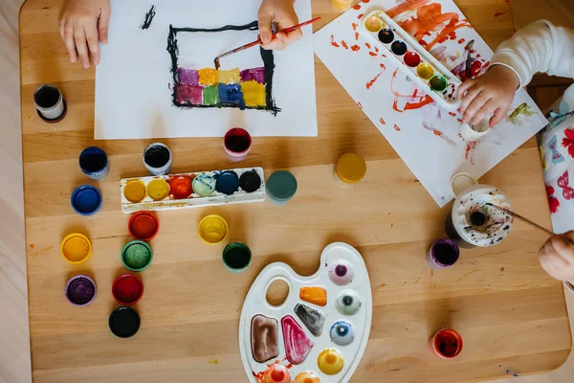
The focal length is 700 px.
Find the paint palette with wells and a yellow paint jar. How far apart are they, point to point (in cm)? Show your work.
Paint palette with wells: at (192, 189), depth ≈ 89.8 cm
Yellow paint jar: at (349, 169), depth ≈ 90.8 cm
Offset in the image plane ≈ 20.5 cm
Depth offset = 90.8 - 89.8 = 1.0 cm
Straight-line distance = sqrt(offset in the image plane^2 + depth offset^2) = sqrt(20.5^2 + 1.0^2) = 20.5 cm
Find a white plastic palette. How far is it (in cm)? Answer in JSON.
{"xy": [194, 196], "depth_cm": 89.1}
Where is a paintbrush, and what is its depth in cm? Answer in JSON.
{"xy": [260, 42], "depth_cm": 93.9}
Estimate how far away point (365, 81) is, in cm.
96.3
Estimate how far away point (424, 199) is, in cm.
93.1
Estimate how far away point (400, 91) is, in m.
0.964
